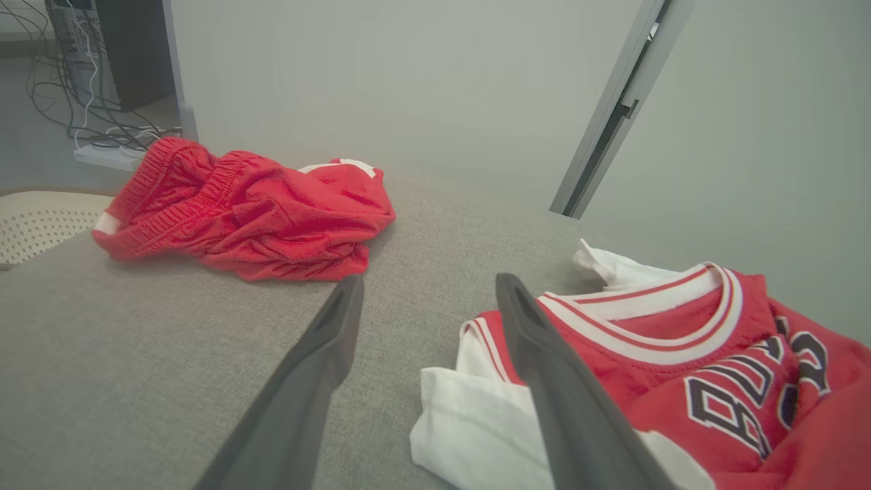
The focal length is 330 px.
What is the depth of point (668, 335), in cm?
22.4
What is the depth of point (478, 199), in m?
0.427
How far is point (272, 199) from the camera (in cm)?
21.1
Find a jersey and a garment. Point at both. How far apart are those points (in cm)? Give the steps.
Jersey: at (724, 373), depth: about 19.3 cm
Garment: at (270, 222), depth: about 21.0 cm
Difference across the image: about 29.1 cm
Depth difference = 21.0 - 19.3 = 1.7 cm
Distance = sqrt(difference across the image^2 + depth difference^2) = sqrt(29.1^2 + 1.7^2) = 29.1 cm
